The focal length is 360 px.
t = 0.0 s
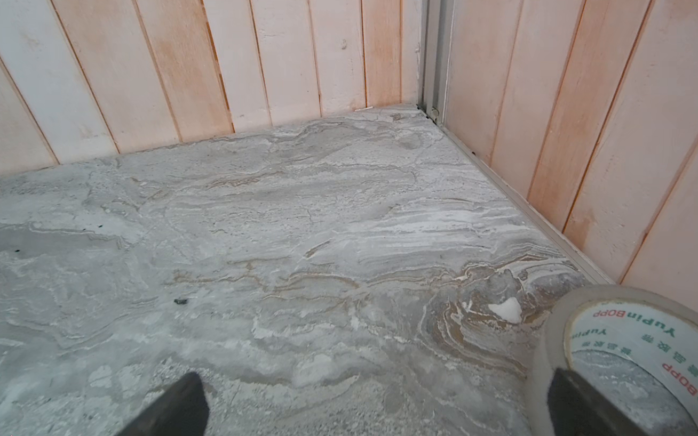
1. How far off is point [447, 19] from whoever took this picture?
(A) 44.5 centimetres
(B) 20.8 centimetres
A
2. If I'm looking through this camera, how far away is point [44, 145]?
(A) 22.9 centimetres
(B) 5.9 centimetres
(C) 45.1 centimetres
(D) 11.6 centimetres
C
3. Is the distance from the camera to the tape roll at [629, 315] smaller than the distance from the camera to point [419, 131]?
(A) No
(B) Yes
B
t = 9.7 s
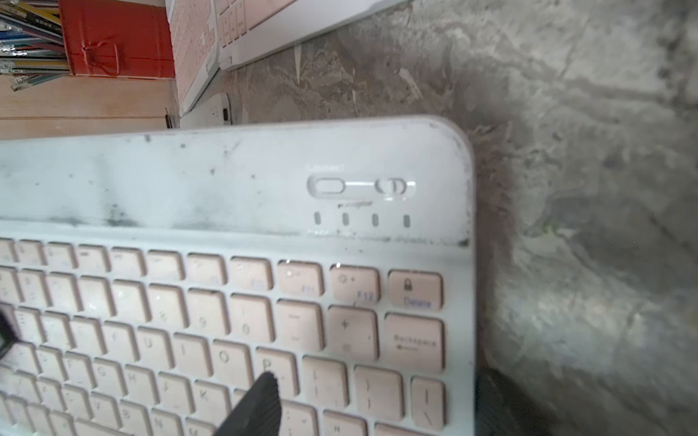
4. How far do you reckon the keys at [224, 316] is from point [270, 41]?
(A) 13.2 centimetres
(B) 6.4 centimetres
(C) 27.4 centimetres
A
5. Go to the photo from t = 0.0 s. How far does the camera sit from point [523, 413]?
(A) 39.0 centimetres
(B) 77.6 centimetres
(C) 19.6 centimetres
C
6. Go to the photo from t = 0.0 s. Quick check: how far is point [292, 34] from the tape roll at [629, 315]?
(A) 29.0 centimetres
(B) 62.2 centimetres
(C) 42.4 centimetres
C
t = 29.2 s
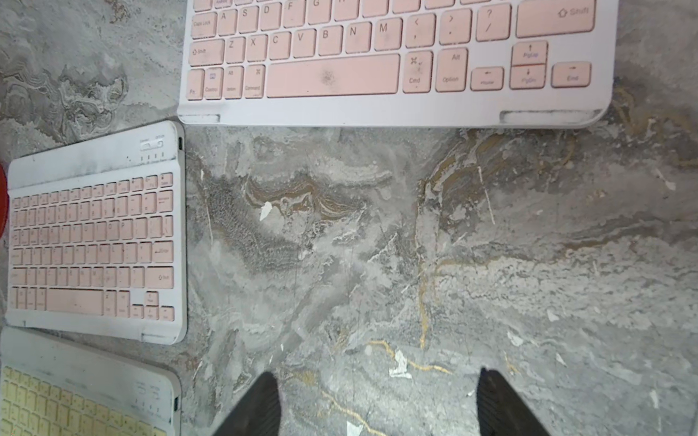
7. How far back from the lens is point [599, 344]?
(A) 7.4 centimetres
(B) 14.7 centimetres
B
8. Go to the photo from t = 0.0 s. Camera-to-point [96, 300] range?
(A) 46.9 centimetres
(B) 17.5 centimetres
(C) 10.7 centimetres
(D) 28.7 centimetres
D
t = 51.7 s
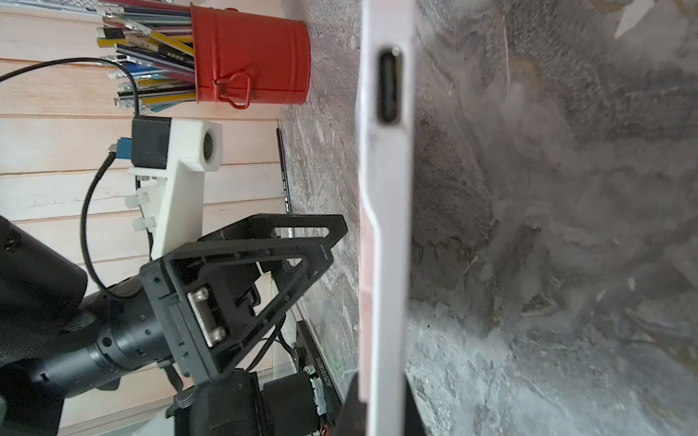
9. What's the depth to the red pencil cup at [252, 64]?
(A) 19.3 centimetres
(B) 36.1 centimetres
B
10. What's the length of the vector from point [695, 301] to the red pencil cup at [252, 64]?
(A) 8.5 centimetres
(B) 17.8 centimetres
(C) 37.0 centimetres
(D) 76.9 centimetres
C
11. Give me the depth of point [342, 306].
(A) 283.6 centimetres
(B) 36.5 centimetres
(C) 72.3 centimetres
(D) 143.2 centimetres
B
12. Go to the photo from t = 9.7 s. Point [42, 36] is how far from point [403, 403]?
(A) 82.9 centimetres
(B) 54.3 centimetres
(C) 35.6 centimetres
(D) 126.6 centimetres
B
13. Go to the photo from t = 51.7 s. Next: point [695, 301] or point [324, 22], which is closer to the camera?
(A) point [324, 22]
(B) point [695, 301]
B
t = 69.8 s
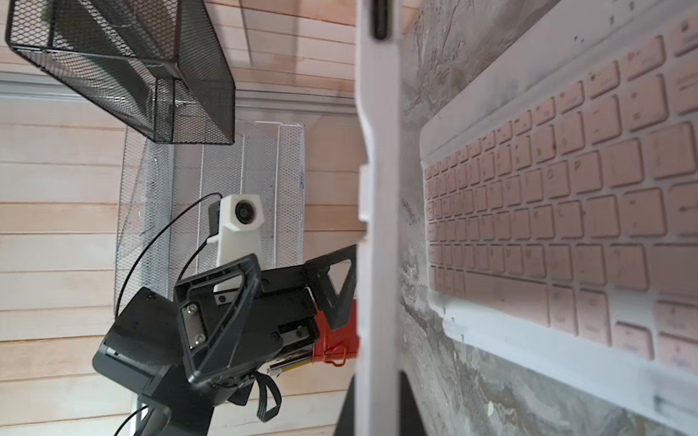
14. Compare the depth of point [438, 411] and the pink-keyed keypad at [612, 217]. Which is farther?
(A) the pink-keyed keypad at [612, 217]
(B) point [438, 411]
B
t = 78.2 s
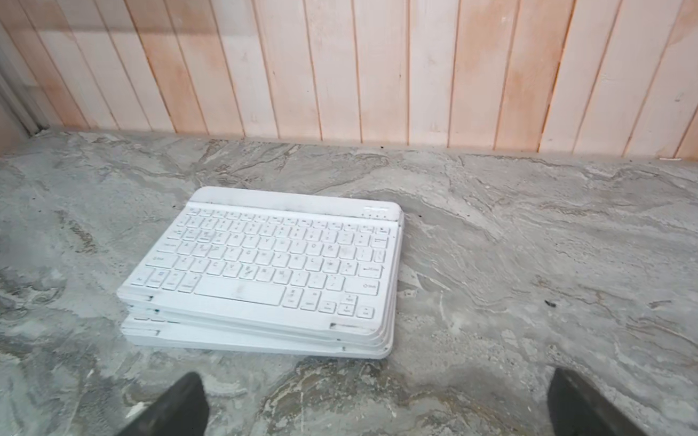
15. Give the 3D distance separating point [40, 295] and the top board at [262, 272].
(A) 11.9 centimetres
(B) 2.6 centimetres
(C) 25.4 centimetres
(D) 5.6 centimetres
C
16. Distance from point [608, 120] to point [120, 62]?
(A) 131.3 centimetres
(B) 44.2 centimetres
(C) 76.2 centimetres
C
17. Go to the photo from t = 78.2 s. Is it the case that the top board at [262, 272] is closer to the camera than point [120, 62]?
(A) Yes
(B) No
A
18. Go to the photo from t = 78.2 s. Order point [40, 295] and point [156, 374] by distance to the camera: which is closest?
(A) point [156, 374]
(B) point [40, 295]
A
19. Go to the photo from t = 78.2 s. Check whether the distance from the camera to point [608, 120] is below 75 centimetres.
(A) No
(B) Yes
B
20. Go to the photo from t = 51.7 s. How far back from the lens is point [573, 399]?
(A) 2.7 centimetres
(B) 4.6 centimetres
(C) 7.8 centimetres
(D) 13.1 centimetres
D
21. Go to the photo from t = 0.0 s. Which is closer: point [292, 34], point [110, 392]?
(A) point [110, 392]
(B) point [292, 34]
A
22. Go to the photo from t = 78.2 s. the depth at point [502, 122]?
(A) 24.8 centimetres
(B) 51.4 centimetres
B
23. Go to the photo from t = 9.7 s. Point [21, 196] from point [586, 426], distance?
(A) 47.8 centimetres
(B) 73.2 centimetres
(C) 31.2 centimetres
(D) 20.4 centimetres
D
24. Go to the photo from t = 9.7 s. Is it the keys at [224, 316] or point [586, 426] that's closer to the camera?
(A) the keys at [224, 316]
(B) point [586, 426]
B
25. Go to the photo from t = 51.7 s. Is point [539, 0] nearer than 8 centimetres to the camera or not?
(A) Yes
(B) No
B
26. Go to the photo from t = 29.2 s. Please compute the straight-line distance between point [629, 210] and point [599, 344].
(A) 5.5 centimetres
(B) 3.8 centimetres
A
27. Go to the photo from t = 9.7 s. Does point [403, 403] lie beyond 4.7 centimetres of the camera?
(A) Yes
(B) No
A
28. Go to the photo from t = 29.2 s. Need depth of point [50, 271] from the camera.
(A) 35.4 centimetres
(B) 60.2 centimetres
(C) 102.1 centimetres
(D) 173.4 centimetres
A
